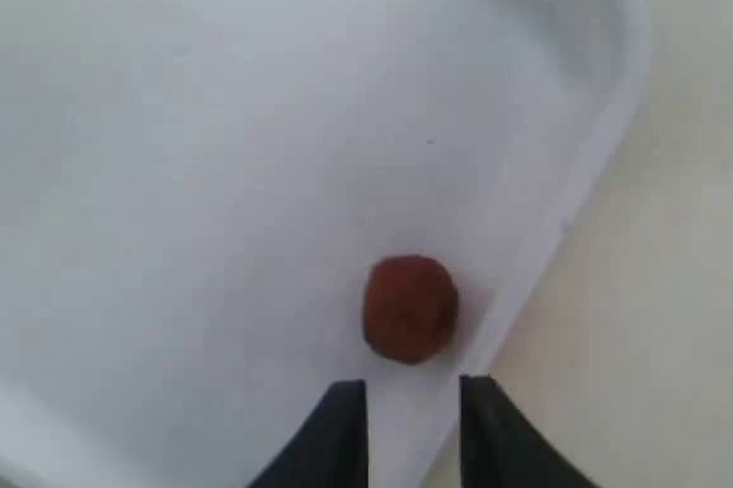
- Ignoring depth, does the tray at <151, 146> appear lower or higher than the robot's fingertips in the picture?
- higher
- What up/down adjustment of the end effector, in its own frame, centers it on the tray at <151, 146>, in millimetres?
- up 41 mm
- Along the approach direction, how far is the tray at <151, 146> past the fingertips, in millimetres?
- 66 mm
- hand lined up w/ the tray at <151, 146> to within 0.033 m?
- no
